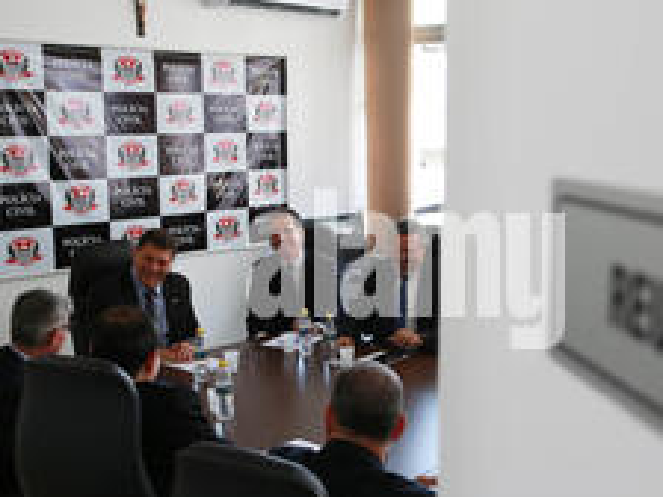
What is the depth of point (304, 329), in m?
3.809
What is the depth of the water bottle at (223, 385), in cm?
294.3
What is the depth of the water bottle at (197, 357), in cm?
323.6
